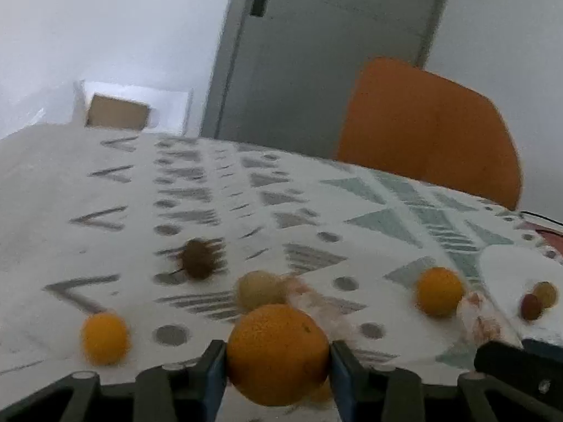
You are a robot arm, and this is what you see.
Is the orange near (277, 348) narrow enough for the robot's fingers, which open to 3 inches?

Yes.

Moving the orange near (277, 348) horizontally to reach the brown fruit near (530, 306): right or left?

right

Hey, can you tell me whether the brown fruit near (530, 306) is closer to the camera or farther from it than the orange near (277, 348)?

farther

